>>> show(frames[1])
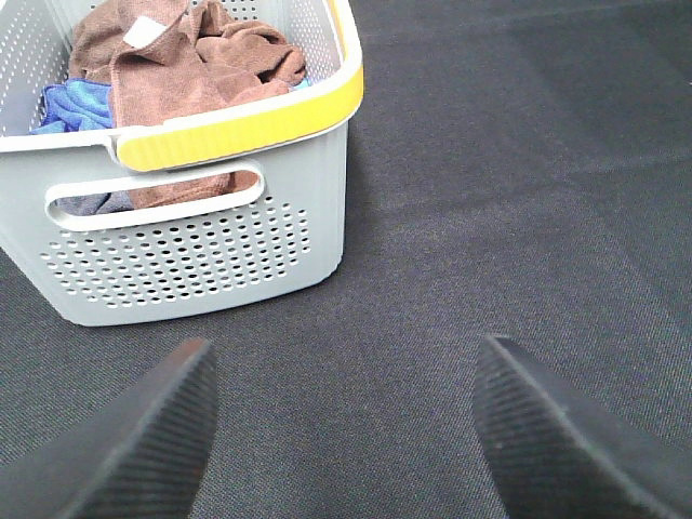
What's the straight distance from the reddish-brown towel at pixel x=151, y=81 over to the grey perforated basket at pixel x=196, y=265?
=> approx. 17.9 cm
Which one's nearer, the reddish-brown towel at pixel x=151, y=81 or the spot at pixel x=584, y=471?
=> the spot at pixel x=584, y=471
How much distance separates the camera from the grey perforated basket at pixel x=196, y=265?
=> approx. 36.8 cm
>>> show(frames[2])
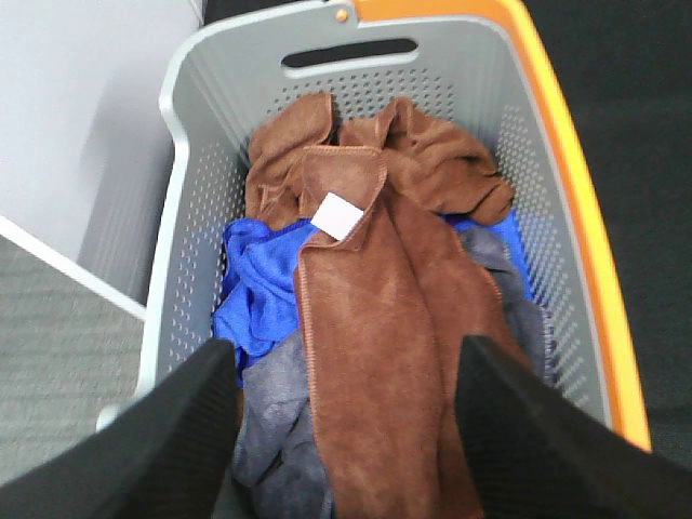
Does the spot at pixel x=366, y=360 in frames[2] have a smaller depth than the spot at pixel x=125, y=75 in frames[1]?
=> yes
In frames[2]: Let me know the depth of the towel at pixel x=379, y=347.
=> approx. 36.5 cm
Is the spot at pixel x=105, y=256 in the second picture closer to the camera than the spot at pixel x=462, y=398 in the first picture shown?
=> no
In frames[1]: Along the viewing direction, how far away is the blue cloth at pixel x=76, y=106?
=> approx. 46.5 cm
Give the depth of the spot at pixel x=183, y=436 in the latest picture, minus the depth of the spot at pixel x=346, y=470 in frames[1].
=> -25.7 cm
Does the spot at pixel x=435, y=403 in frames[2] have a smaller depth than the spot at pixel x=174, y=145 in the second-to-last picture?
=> no
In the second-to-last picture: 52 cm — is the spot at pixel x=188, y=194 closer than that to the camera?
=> yes
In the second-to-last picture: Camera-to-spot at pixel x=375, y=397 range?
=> approx. 37.3 cm
